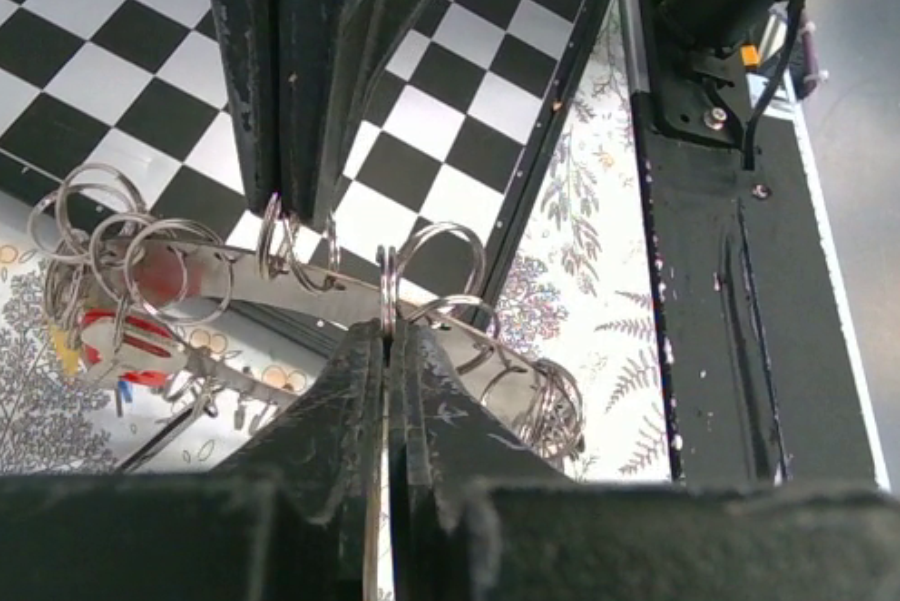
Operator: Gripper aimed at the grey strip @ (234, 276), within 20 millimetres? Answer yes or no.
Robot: No
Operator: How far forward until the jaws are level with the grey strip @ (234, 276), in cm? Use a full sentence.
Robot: Along where the gripper points, the separation between its tips and the grey strip @ (234, 276) is 2.3 centimetres.
